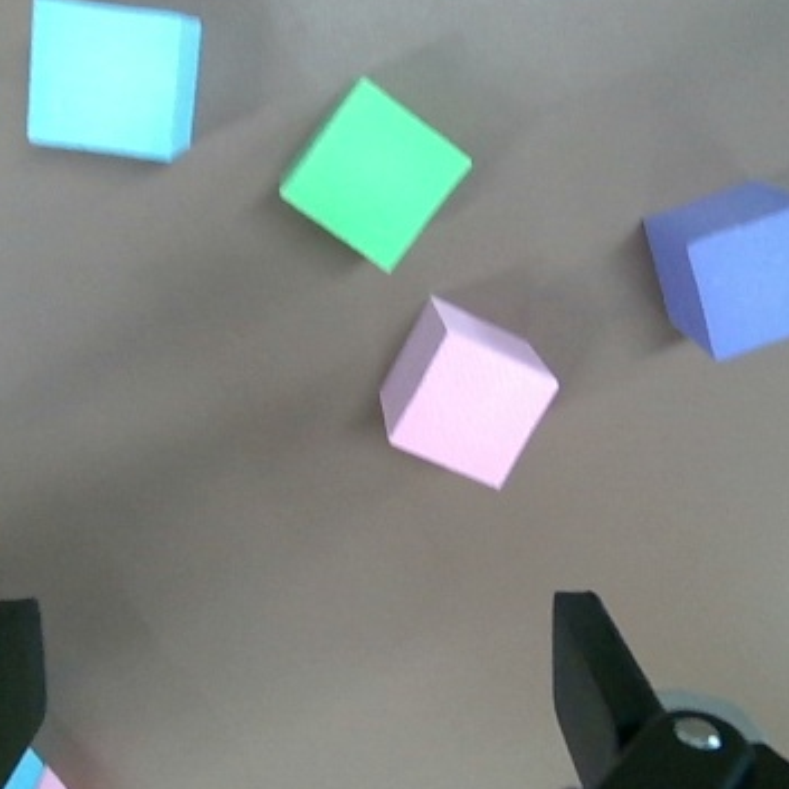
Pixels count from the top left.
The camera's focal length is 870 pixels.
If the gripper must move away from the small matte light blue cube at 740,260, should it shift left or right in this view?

left

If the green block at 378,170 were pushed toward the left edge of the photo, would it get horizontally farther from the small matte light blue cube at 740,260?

yes

